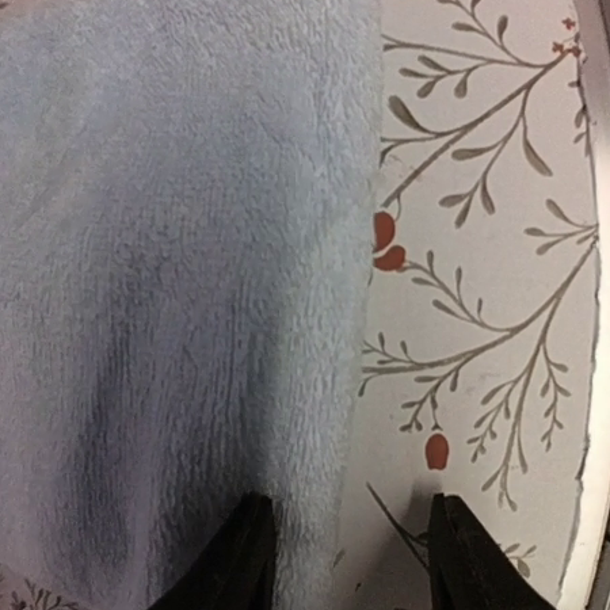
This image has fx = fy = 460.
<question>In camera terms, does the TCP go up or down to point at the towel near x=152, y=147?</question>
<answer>Up</answer>
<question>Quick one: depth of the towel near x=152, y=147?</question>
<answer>109 mm</answer>
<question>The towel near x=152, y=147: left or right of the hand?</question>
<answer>Left</answer>
